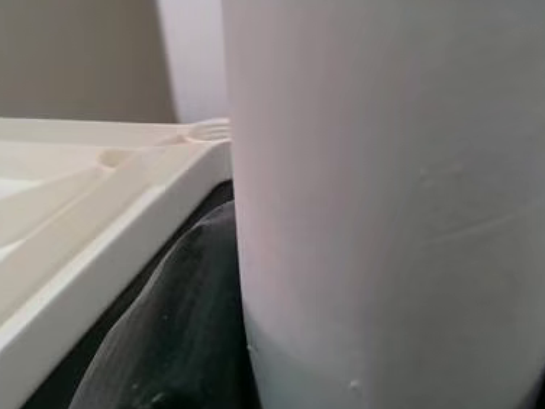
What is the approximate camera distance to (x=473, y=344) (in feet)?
0.180

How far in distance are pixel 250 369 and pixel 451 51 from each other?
4.1 cm

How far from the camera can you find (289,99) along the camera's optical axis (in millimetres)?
52

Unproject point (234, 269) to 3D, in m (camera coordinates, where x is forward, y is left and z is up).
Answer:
(0.069, 0.004, -0.007)

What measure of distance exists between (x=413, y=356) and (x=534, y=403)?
0.020 m

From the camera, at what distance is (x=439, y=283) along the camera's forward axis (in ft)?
0.171

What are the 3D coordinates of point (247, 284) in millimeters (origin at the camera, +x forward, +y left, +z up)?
(63, 3, -8)

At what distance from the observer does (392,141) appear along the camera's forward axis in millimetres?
50

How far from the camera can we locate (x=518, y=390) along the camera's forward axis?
2.37 inches

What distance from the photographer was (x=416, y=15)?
49 mm

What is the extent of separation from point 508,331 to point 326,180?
23 millimetres

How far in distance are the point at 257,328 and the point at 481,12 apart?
38 millimetres

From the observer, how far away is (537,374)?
0.201 ft

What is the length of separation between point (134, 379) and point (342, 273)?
0.072 ft

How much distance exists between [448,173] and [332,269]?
1.3 cm

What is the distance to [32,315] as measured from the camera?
0.306 metres

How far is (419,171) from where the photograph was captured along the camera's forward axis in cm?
5.0

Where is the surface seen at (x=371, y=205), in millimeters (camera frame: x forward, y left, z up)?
(51, -9, 0)
